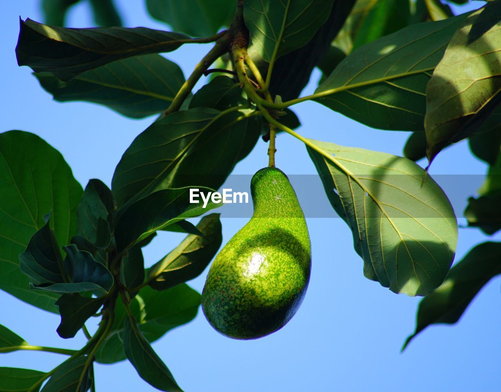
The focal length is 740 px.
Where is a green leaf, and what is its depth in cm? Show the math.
Pixel: (86, 46)
Edges: (15, 50), (187, 38)
Size in the image = √((187 − 15)² + (50 − 38)²) = 172 px
Actual size ≈ 14.1 cm
Depth = focal length × actual size ÷ size in the image = 740 × 14.1 ÷ 172 = 60.7 cm
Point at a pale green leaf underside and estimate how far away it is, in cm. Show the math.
Pixel: (390, 215)
Edges: (315, 140), (443, 280)
Size in the image = √((443 − 315)² + (280 − 140)²) = 190 px
Actual size ≈ 15.3 cm
Depth = focal length × actual size ÷ size in the image = 740 × 15.3 ÷ 190 = 59.6 cm
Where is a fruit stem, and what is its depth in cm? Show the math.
Pixel: (272, 146)
Edges: (263, 114), (271, 167)
Size in the image = √((271 − 263)² + (167 − 114)²) = 54 px
Actual size ≈ 4.4 cm
Depth = focal length × actual size ÷ size in the image = 740 × 4.4 ÷ 54 = 60.3 cm
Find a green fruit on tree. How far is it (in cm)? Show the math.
Pixel: (260, 263)
Edges: (238, 337), (287, 178)
Size in the image = √((287 − 238)² + (337 − 178)²) = 166 px
Actual size ≈ 12.3 cm
Depth = focal length × actual size ÷ size in the image = 740 × 12.3 ÷ 166 = 54.8 cm
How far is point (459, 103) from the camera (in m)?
0.49
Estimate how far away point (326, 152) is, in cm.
62.2
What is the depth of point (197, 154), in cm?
67.2
